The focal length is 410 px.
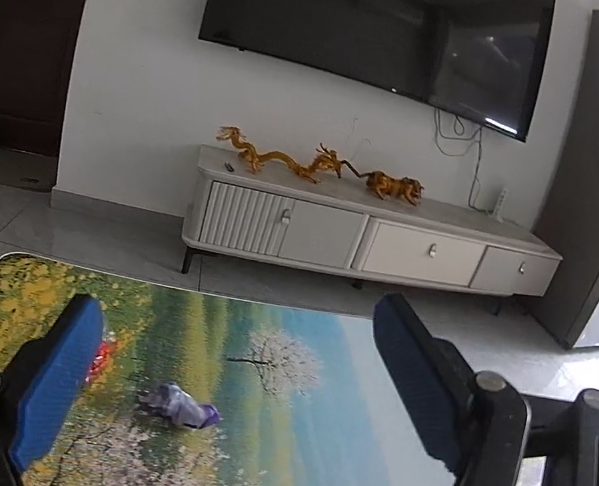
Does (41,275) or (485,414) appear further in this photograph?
(41,275)

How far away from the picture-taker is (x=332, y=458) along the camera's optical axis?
0.373 meters

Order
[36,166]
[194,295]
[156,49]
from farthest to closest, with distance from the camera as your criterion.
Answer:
[36,166], [156,49], [194,295]

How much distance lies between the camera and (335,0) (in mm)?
1333

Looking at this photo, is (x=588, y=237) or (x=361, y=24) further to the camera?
(x=588, y=237)

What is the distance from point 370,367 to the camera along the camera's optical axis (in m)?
0.528

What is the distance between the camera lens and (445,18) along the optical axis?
4.724 ft

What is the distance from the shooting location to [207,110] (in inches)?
58.11

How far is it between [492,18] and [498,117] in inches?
17.75

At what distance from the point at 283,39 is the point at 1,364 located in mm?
1386

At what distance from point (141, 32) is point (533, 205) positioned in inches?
84.38

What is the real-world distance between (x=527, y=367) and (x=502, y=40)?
1422 millimetres

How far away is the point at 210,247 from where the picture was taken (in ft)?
4.647

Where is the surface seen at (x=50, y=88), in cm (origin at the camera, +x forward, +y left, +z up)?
(182.1, 135.5, 82.6)

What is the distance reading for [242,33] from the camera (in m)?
1.325

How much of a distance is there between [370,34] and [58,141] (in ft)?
5.658

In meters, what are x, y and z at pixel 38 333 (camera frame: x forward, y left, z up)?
(0.381, 0.282, -0.111)

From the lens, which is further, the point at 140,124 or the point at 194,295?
the point at 140,124

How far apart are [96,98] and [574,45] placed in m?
2.406

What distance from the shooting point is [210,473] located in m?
0.318

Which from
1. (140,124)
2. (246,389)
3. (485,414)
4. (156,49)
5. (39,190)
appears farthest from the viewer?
(39,190)

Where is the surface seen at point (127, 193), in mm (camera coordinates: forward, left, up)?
(1579, 708, 196)

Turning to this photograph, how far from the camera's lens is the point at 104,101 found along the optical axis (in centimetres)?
140.6
